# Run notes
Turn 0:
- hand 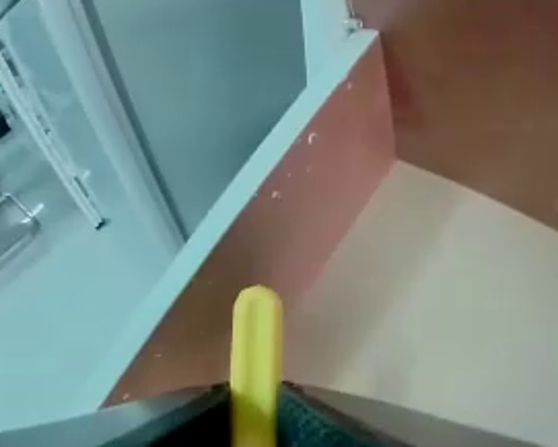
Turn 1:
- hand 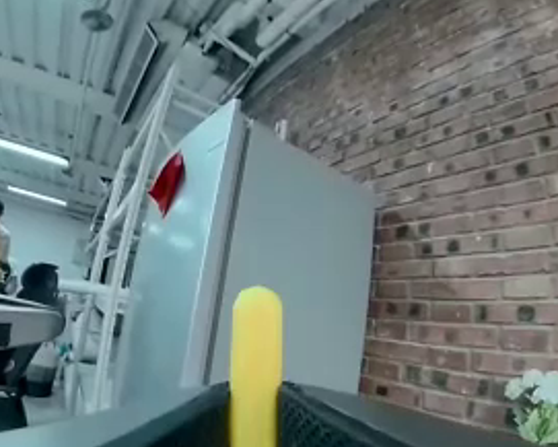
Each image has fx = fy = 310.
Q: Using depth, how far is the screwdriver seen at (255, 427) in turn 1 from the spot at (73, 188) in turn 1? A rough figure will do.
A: About 461 centimetres apart.
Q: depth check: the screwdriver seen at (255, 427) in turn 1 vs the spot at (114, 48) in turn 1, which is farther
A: The spot at (114, 48) in turn 1 is further away.
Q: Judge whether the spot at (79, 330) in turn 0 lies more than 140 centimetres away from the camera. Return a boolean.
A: false
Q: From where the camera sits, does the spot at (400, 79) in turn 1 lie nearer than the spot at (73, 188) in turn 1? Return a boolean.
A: true
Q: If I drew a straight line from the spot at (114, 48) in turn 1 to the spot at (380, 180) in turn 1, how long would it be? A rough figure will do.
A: ~239 centimetres
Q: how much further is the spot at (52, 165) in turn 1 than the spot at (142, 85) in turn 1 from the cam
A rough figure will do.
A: The spot at (52, 165) in turn 1 sits 129 centimetres further back.
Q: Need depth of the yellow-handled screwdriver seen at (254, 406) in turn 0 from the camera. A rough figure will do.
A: The camera is 10 centimetres from the yellow-handled screwdriver seen at (254, 406) in turn 0.
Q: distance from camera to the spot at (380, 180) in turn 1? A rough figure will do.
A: It's 105 centimetres away.
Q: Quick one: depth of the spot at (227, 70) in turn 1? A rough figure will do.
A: It's roughly 196 centimetres from the lens.
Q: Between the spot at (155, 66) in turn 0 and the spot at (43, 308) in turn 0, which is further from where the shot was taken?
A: The spot at (43, 308) in turn 0 sits farther back.
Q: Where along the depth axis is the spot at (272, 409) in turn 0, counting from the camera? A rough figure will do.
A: Depth: 10 centimetres.
